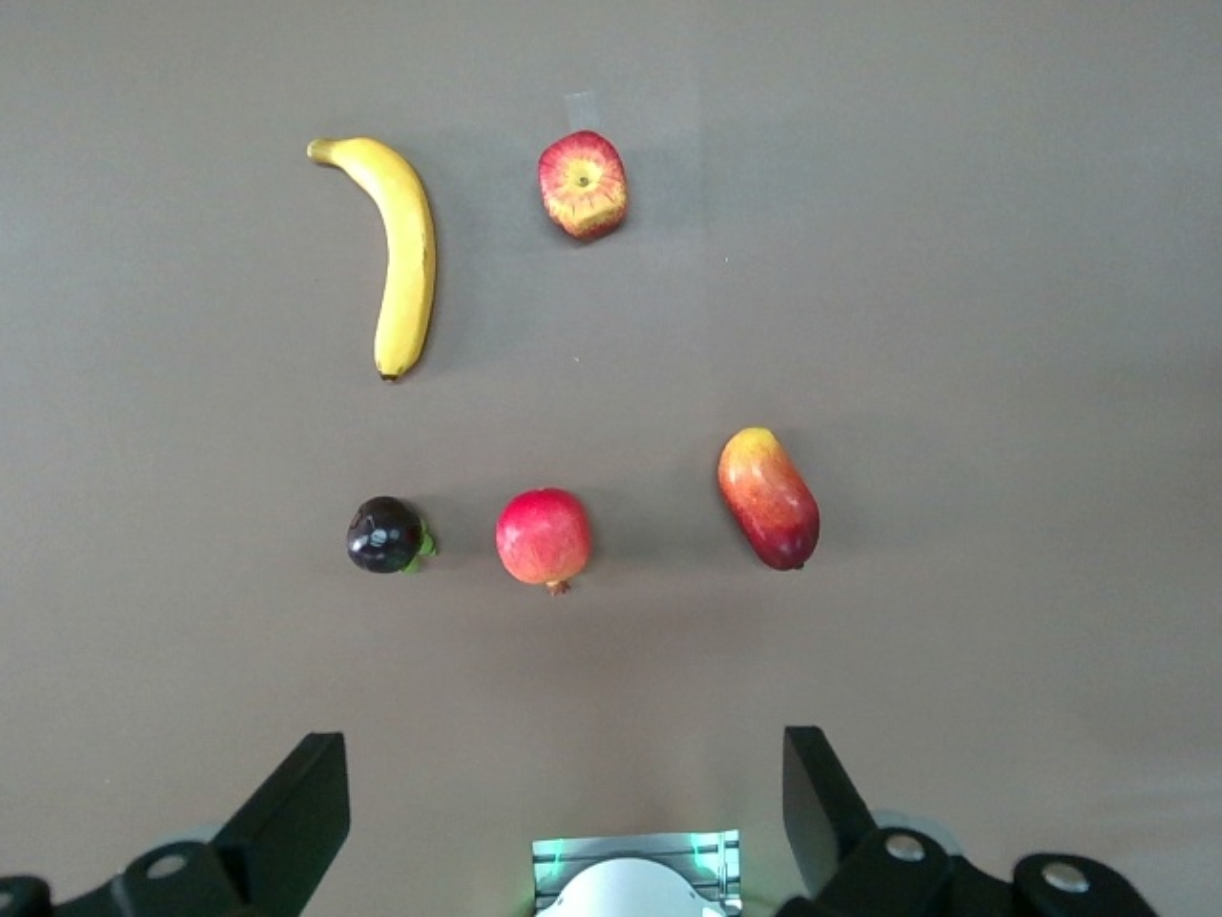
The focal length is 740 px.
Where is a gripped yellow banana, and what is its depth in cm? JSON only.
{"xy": [371, 163], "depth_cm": 55.7}
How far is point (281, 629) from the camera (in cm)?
66.5
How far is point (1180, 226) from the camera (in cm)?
59.2
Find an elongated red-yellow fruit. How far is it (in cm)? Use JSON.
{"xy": [766, 491], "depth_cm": 58.9}
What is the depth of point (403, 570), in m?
0.624
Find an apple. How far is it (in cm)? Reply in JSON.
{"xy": [583, 182], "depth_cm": 54.0}
